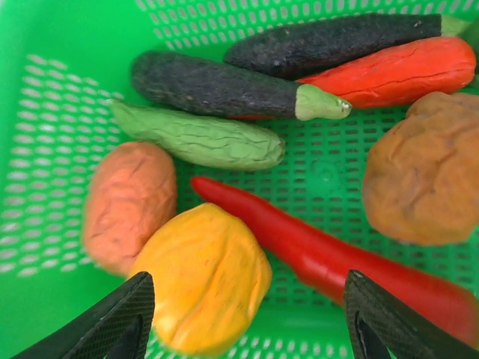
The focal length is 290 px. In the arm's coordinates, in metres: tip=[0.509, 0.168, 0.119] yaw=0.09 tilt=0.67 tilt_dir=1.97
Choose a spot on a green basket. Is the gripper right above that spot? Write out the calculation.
Green basket: at (45, 97)
Where the gripper would land: (280, 263)
Error right in the image ≈ -0.137 m
Error up in the image ≈ 0.099 m
Image right, in the arm's axes = (cos(yaw), sin(yaw)) = (cos(0.09), sin(0.09)) = (0.996, 0.090)
Image up, in the arm's axes = (-sin(yaw), cos(yaw)) = (-0.090, 0.996)
Move = error right × image right + error up × image up = -0.137 × (0.996, 0.090) + 0.099 × (-0.090, 0.996) = (-0.145, 0.086) m
Goal = tip + move = (0.509, 0.168) + (-0.145, 0.086) = (0.364, 0.254) m
Length of the move = √((-0.145)² + 0.086²) = 0.169 m
Lined up (within 0.02 m)? 0.169 ≥ 0.02, so no
